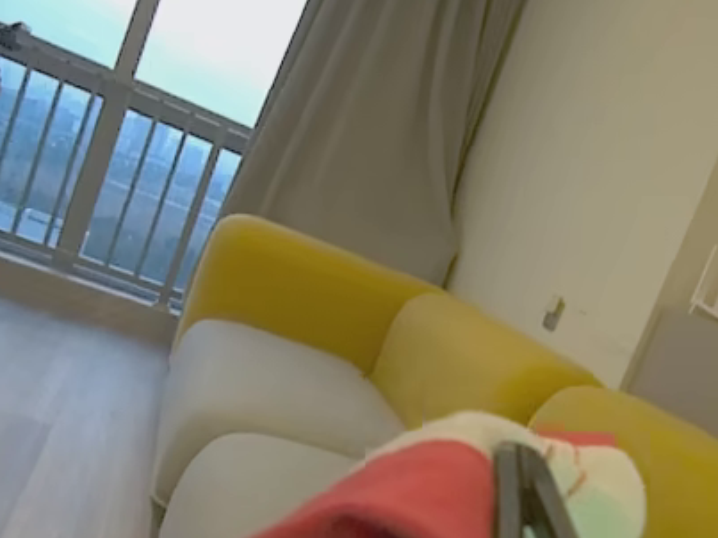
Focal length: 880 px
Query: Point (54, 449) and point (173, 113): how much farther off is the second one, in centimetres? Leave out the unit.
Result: 169
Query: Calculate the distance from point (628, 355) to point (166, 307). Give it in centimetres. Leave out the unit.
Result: 226
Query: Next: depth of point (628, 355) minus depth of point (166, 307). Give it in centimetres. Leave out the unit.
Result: -173
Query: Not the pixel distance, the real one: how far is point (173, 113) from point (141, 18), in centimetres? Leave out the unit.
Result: 40
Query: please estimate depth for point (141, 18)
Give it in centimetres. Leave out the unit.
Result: 395
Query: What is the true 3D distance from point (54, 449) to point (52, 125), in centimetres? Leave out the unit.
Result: 200
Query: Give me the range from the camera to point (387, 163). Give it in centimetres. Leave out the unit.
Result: 375
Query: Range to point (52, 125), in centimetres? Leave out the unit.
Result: 394
